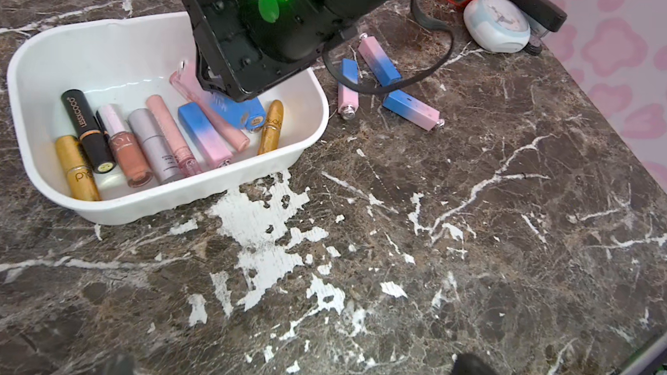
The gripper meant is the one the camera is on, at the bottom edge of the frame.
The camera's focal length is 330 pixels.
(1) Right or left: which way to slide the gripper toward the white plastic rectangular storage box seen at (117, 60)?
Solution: Left
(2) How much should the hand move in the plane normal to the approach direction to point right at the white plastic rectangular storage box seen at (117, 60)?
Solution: Left by 170 millimeters, up by 40 millimeters
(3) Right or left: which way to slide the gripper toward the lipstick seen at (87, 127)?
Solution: Left
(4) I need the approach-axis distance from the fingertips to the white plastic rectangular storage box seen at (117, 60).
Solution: Roughly 272 millimeters
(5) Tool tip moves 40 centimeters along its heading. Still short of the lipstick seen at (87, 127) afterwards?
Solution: No
